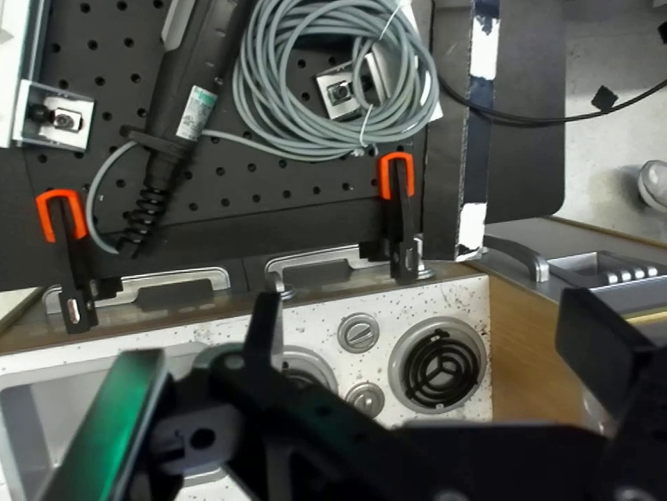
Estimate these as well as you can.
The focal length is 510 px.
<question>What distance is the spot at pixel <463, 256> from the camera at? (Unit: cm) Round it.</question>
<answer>46 centimetres</answer>
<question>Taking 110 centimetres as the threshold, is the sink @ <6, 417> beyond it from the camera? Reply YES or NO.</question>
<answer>NO</answer>
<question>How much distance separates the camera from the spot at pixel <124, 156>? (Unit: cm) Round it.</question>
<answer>38 centimetres</answer>
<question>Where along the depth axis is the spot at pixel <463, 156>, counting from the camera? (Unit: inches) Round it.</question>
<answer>17 inches</answer>
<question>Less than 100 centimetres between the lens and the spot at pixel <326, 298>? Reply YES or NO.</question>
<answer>YES</answer>
